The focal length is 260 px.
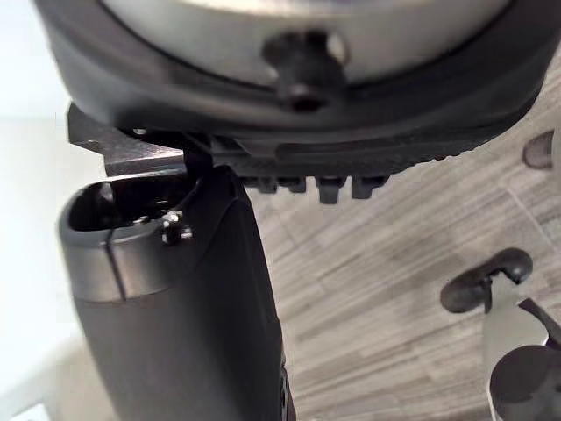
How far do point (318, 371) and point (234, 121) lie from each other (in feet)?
3.297

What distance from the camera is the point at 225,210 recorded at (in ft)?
0.206

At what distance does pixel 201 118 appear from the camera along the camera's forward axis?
52 mm

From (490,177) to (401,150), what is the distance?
0.585 m

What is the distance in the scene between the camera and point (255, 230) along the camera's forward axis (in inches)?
3.04

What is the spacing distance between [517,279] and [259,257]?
2.154ft

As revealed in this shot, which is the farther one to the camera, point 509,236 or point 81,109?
point 509,236

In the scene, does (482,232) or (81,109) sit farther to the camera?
(482,232)

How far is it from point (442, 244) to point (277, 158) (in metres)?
0.625

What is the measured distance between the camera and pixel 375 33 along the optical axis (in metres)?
0.042

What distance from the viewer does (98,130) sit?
0.060 metres

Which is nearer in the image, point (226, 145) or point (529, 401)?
point (226, 145)

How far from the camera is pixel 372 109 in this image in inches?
2.01

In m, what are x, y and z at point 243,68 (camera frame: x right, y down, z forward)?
(-0.007, -0.025, 0.046)

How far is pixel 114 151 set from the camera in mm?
60

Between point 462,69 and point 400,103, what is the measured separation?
12 mm

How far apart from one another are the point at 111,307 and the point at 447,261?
2.220 ft

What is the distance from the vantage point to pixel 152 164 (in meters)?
0.060

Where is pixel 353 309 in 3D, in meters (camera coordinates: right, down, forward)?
(0.190, 0.268, 0.745)

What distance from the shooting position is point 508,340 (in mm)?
313

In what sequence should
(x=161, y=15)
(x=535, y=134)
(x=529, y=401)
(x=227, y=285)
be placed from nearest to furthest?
(x=161, y=15) → (x=227, y=285) → (x=529, y=401) → (x=535, y=134)

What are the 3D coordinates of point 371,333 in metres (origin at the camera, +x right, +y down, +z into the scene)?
(0.237, 0.333, 0.736)

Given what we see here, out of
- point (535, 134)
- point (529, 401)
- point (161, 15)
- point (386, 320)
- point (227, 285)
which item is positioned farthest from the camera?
point (386, 320)
